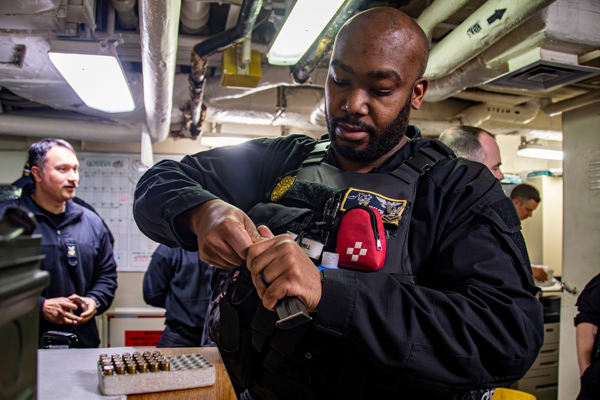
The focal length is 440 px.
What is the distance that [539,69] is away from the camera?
2.63 meters

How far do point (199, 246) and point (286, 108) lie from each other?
3541 millimetres

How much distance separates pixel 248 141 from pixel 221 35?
1.52 m

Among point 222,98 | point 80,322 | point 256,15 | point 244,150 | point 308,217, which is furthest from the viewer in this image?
point 222,98

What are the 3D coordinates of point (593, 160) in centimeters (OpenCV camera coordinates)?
(242, -33, 366)

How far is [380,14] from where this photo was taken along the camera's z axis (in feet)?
4.11

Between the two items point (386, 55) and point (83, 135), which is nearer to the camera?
point (386, 55)

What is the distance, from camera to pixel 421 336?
0.88 m

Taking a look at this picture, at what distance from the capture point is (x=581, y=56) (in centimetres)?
287

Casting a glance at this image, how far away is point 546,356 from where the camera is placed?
4918 millimetres

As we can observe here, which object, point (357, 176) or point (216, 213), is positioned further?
point (357, 176)

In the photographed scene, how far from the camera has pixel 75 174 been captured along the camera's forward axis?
3.25 m

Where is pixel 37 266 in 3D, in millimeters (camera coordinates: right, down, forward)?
(-304, 77, 515)

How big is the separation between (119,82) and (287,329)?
257 cm

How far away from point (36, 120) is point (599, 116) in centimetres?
502

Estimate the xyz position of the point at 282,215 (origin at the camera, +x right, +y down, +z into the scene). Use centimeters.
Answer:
(-5, 4, 115)

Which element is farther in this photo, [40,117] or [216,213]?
[40,117]

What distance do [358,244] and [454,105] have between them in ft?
14.2

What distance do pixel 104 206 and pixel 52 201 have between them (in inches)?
79.1

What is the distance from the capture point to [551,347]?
4.99 metres

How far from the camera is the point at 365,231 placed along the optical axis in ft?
3.41

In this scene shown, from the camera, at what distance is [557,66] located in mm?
2533

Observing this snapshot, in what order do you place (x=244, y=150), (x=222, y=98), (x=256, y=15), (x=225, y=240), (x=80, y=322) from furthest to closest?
(x=222, y=98) > (x=80, y=322) > (x=256, y=15) > (x=244, y=150) > (x=225, y=240)
